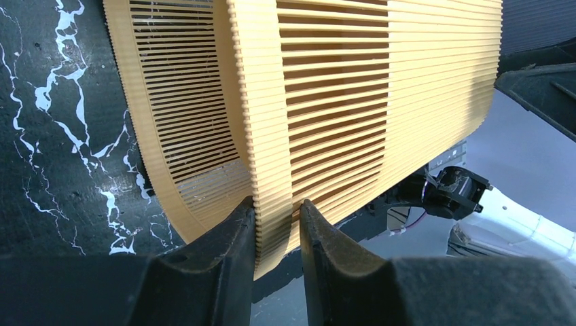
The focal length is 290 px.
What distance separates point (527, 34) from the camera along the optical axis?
0.434 m

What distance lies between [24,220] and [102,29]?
0.188 meters

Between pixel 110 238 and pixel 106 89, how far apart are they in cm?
15.0

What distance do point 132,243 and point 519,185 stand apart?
835 mm

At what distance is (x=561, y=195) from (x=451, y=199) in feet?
1.213

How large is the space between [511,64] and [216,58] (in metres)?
0.288

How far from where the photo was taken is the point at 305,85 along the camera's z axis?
121mm

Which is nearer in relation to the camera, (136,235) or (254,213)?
(254,213)

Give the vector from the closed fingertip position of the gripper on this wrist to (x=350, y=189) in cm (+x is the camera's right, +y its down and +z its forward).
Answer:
(4.0, -0.4, 1.3)

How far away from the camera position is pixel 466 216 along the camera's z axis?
487 millimetres

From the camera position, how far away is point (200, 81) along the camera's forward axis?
0.276 m

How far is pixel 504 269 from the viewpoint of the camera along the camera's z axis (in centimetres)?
3.3

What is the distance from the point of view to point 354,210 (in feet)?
0.568

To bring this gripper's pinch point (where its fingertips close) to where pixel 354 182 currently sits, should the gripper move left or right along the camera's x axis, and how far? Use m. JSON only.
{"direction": "right", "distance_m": 0.043}

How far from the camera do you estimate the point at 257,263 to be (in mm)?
129

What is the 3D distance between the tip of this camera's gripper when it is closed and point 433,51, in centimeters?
13.4

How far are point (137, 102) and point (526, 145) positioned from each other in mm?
797

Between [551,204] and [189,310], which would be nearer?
[189,310]

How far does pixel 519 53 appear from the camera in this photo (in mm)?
281

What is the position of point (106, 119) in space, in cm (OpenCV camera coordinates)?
(-17.2, -4.6, 28.5)

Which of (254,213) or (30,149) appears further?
(30,149)

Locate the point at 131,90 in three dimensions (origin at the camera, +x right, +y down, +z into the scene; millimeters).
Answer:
(-132, -66, 255)

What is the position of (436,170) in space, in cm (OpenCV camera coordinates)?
(36.7, 1.0, 69.7)

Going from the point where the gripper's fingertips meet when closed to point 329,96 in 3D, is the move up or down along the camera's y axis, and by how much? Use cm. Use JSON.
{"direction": "up", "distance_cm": 4.9}

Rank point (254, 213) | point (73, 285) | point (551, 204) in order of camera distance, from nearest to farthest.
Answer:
1. point (73, 285)
2. point (254, 213)
3. point (551, 204)

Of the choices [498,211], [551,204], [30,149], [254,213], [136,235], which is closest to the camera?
[254,213]

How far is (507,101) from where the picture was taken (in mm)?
653
